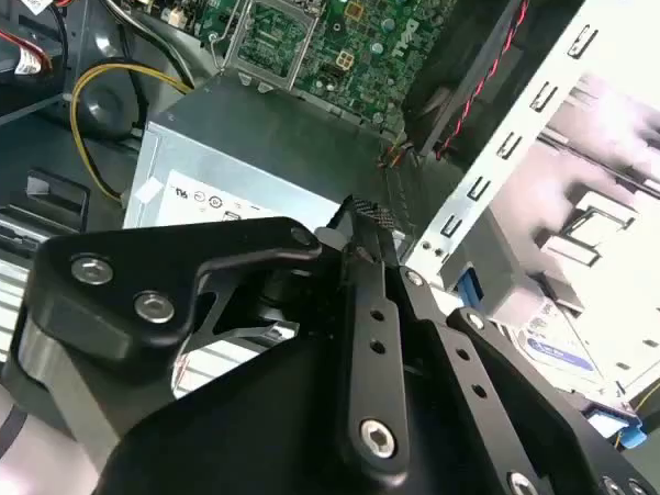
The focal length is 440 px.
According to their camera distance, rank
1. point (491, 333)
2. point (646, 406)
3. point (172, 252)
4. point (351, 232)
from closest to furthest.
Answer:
point (172, 252), point (491, 333), point (351, 232), point (646, 406)

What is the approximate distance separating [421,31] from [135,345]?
298 millimetres

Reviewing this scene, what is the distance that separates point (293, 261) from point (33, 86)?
0.942 feet

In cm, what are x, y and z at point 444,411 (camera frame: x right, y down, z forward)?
(2.2, 3.1, 8.3)

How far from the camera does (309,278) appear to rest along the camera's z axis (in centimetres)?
11.2

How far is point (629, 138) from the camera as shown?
340 millimetres

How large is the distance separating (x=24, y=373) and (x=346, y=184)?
18.1 centimetres

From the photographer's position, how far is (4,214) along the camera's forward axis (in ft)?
0.724

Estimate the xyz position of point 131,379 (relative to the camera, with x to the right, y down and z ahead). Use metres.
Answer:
(-0.032, 0.021, 0.070)

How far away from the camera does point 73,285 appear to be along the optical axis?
0.225ft

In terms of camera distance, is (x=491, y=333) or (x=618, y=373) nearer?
(x=491, y=333)

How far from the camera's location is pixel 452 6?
28.9 centimetres

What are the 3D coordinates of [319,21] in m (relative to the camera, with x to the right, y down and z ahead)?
(-0.007, -0.154, 0.297)

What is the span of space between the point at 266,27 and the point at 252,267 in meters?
0.257

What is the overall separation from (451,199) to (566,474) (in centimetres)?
13.3

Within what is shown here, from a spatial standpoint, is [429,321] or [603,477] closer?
[603,477]

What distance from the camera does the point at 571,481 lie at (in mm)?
80

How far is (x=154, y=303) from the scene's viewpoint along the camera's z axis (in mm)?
73

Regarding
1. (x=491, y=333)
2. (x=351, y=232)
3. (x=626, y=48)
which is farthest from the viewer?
(x=626, y=48)

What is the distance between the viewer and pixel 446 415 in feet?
0.268

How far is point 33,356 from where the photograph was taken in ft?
0.243

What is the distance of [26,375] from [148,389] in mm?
28

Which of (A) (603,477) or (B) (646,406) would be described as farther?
(B) (646,406)
